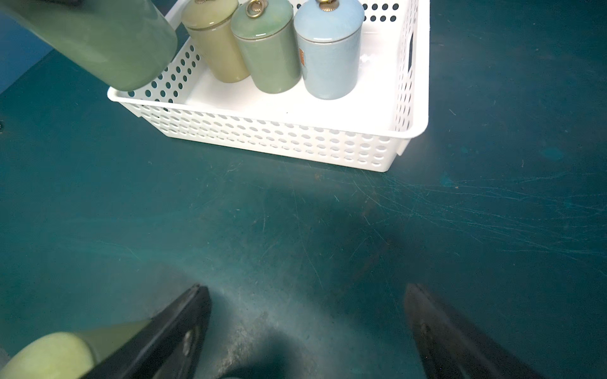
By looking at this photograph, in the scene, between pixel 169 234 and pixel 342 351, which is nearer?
pixel 342 351

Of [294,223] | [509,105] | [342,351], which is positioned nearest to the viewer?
[342,351]

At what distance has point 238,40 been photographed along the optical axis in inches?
10.31

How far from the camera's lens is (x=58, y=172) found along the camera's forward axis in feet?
1.035

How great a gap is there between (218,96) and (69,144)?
24.8 centimetres

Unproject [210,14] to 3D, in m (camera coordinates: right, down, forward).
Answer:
(-0.119, -0.201, 0.274)

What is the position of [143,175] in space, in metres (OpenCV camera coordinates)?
(-0.223, -0.008, 0.296)

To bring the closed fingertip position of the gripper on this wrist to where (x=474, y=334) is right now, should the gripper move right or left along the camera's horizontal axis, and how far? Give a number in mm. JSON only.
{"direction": "right", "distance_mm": 53}

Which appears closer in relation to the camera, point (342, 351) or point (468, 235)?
point (342, 351)

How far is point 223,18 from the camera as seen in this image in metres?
0.273

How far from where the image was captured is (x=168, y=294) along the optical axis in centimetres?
22.8

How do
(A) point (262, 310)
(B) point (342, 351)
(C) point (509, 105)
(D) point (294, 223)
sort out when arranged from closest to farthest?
1. (B) point (342, 351)
2. (A) point (262, 310)
3. (D) point (294, 223)
4. (C) point (509, 105)

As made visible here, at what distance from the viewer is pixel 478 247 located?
0.212m

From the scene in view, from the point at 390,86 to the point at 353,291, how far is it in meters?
0.262

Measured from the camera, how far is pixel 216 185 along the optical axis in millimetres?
277

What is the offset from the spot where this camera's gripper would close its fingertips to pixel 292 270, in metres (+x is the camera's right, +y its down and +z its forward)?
(-0.012, 0.036, 0.129)

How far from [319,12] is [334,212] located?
0.212 m

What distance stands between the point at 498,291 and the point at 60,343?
342mm

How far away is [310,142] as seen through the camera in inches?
9.08

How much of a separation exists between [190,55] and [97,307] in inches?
13.01

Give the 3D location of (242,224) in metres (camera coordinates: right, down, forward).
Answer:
(-0.071, 0.046, 0.251)

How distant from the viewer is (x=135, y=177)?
296 mm

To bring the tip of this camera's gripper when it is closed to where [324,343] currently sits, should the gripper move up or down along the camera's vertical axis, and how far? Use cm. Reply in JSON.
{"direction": "down", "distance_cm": 8.8}

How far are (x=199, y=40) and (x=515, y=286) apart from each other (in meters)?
0.440

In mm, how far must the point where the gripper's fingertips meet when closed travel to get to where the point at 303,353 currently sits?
137

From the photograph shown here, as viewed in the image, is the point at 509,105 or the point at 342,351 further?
the point at 509,105

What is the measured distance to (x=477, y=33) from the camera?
1.083 feet
